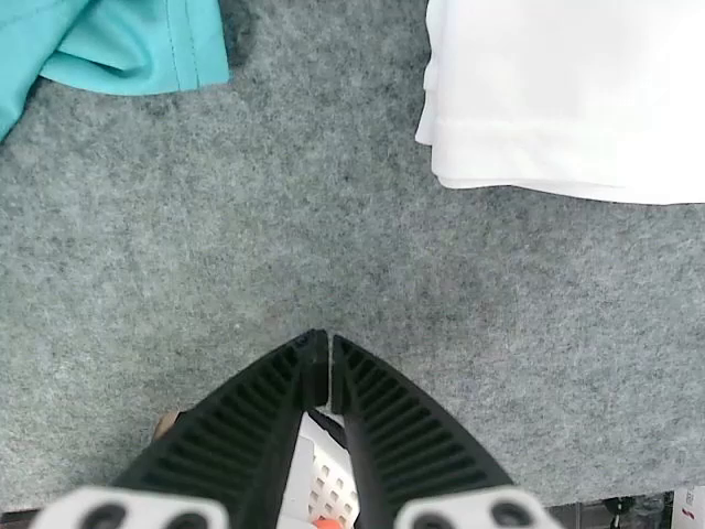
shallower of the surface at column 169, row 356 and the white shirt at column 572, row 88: the white shirt at column 572, row 88
